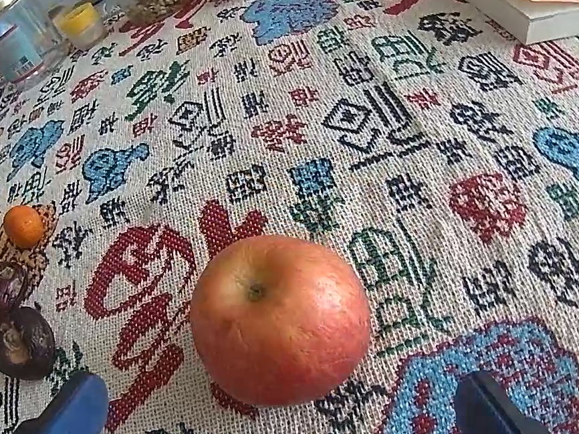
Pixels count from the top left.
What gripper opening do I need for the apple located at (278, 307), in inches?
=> 2.5 in
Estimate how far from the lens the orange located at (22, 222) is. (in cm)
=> 24.5 cm
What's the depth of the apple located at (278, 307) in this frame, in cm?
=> 12.8 cm
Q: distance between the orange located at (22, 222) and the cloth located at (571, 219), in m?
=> 0.334 m
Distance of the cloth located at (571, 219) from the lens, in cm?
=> 16.8 cm
